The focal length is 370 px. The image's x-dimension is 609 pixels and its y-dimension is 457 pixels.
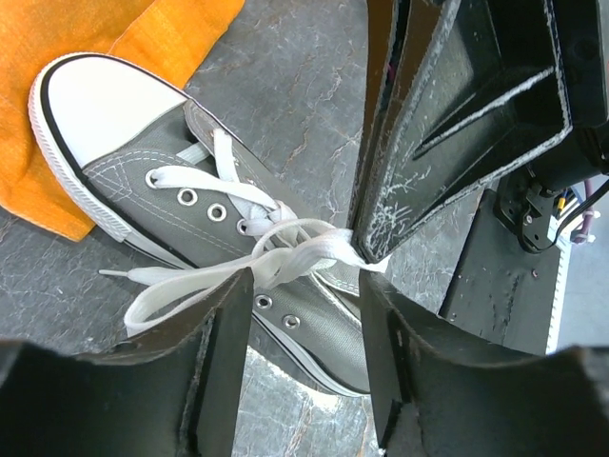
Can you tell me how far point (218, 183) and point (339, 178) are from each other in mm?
136

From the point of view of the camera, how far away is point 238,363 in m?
0.117

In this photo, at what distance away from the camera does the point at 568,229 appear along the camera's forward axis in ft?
1.390

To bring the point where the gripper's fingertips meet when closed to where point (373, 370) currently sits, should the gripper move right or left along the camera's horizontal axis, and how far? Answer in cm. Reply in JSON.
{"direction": "right", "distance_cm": 2.2}

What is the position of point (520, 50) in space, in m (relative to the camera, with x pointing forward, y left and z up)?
(0.115, -0.066, 0.056)

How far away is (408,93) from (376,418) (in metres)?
0.097

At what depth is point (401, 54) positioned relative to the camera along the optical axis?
11.3cm

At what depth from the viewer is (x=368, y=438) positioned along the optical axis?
233 millimetres

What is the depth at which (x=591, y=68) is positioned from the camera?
108mm

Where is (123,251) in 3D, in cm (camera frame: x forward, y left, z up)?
(20.1, 10.1, -1.2)

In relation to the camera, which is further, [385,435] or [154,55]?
[154,55]

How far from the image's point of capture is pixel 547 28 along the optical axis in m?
0.105

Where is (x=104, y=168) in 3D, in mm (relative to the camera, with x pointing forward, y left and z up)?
(170, 94, 28)

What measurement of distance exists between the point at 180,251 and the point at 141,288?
4.1 cm

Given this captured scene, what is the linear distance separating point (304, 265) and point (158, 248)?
0.090 metres

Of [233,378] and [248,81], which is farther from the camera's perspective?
[248,81]

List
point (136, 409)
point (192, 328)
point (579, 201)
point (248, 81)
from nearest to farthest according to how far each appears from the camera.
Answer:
point (136, 409) < point (192, 328) < point (248, 81) < point (579, 201)

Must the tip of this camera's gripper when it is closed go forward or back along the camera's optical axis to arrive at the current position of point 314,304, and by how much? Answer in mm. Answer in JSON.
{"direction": "forward", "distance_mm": 36}

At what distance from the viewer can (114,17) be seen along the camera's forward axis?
0.199 metres

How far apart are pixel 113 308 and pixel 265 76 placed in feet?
0.651

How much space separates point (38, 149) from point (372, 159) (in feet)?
0.579

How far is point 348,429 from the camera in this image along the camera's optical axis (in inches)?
9.00

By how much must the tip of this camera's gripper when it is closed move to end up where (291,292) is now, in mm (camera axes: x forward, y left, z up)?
(35, 7, -12)

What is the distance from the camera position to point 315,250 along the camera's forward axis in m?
0.127

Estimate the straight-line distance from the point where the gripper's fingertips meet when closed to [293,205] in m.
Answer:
0.074

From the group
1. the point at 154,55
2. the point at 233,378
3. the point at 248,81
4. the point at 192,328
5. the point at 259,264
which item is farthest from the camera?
the point at 248,81

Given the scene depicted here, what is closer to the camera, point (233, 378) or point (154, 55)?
point (233, 378)
